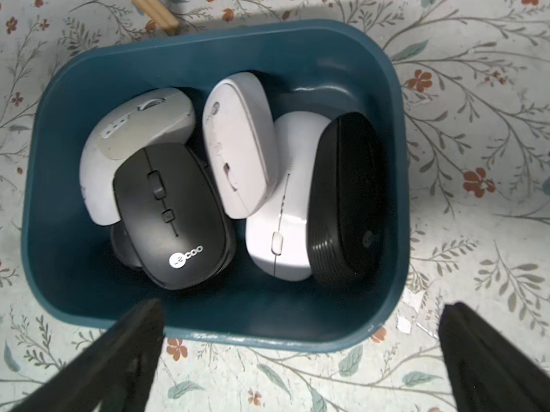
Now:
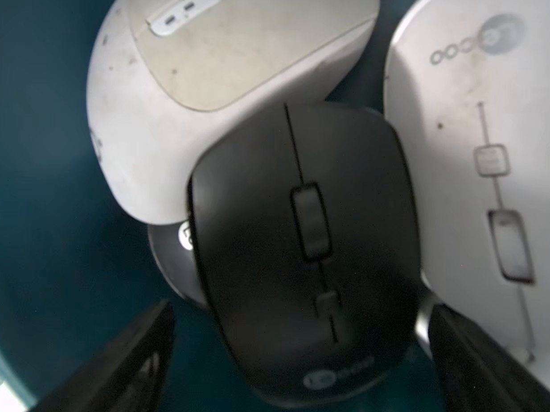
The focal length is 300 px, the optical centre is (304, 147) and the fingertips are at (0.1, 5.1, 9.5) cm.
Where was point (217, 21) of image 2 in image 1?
[124, 128]
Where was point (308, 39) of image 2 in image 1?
[158, 126]
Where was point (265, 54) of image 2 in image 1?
[142, 134]
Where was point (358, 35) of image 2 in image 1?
[179, 120]
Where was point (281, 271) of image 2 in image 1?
[147, 206]
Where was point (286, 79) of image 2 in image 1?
[149, 141]
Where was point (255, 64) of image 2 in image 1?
[138, 138]
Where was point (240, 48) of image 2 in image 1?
[132, 135]
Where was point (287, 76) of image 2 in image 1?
[149, 140]
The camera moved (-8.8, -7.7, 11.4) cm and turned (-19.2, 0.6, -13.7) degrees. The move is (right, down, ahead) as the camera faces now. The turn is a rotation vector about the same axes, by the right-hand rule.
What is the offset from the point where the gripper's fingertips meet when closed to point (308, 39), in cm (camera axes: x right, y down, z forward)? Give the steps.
Same point in image 1: (158, 126)
Lens distortion: small
Without the rotation = (158, 126) rotated by (19.2, -0.6, 13.7) degrees = (161, -21)
Parallax in x = 161 − 308 = -147 px
Pixels from centre = 161 − 304 = -143 px
Depth = (focal length × move right − pixels from centre × move ahead) ÷ parallax = (300 × (-8.8) − (-143) × 11.4) ÷ (-147) = (-2640 − (-1630.2)) ÷ (-147) = -1009.8 ÷ (-147) = 6.9 cm
Right of the camera ≈ 0.1 cm
Down from the camera ≈ -2.3 cm
From the fingertips = (right, down, depth) − fingertips = (0.1, -2.3, 6.9) − (0.1, 5.1, 9.5) = (0.0, -7.4, -2.6) cm
Is that point where the fingertips would close? no
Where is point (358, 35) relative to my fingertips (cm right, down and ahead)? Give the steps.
Same point in image 1: (179, 120)
Lens distortion: small
Without the rotation = (179, 120) rotated by (19.2, -0.6, 13.7) degrees = (185, -23)
Parallax in x = 185 − 358 = -173 px
Pixels from centre = 185 − 304 = -119 px
Depth = (focal length × move right − pixels from centre × move ahead) ÷ parallax = (300 × (-8.8) − (-119) × 11.4) ÷ (-173) = (-2640 − (-1356.6)) ÷ (-173) = -1283.4 ÷ (-173) = 7.4 cm
Right of the camera ≈ 1.3 cm
Down from the camera ≈ -2.6 cm
From the fingertips = (right, down, depth) − fingertips = (1.3, -2.6, 7.4) − (0.1, 5.1, 9.5) = (1.2, -7.7, -2.1) cm
Is that point where the fingertips would close? no
